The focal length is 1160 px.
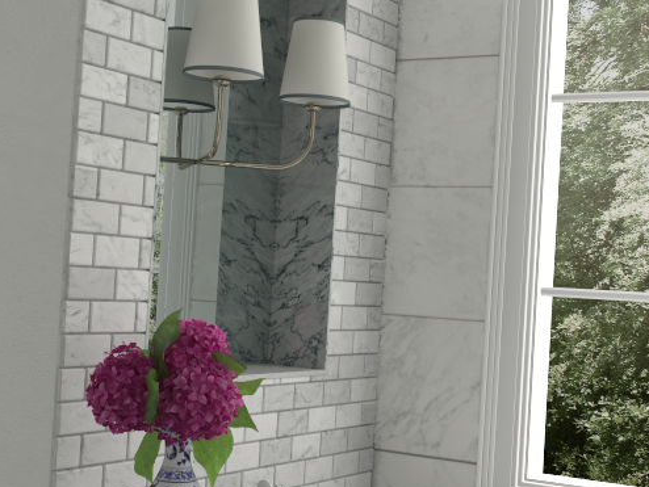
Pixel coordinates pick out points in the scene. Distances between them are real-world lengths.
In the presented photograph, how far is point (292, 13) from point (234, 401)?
1.43 metres

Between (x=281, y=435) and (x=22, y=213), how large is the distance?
2.99 feet

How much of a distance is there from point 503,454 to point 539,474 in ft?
0.41

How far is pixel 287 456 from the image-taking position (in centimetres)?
295

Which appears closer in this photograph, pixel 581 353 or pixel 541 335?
pixel 541 335

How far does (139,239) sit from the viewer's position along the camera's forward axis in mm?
2488

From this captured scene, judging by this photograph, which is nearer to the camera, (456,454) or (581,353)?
(456,454)

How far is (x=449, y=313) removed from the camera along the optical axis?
10.5 ft

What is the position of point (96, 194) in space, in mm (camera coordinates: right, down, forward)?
(-456, -97, 2381)

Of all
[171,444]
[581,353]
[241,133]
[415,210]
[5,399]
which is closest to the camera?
[171,444]

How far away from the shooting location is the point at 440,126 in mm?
3248

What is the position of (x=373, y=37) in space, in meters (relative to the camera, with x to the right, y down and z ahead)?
(0.14, -0.57, 3.23)

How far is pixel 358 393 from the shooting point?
322 cm

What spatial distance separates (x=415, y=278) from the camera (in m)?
3.26

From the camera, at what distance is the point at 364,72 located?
3198 millimetres

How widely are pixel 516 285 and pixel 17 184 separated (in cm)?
134

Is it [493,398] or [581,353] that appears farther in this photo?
[581,353]

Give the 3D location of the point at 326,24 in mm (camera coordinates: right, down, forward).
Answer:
(6, -543, 2893)

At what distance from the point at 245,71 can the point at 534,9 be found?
0.95 metres

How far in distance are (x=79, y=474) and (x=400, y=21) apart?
1634 millimetres

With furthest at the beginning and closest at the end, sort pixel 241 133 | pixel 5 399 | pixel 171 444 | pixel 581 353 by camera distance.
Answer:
pixel 581 353 → pixel 241 133 → pixel 5 399 → pixel 171 444

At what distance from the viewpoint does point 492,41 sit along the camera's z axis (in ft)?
10.4

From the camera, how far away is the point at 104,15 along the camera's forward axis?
2.38 metres
